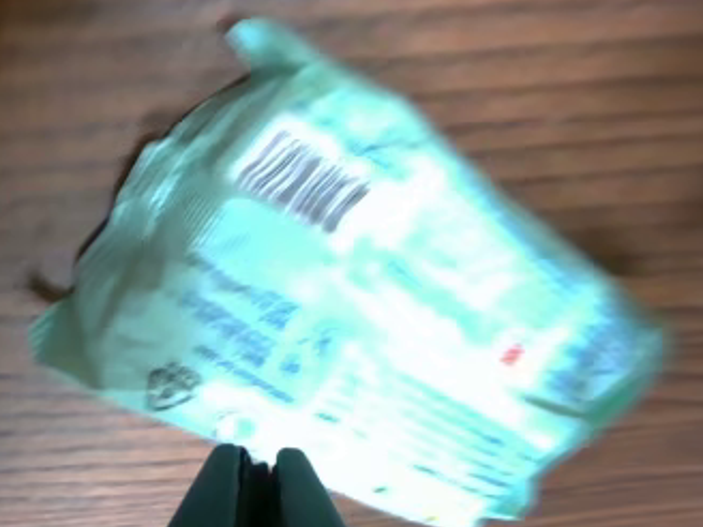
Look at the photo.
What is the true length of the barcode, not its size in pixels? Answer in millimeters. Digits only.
20
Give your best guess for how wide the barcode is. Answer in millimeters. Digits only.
11
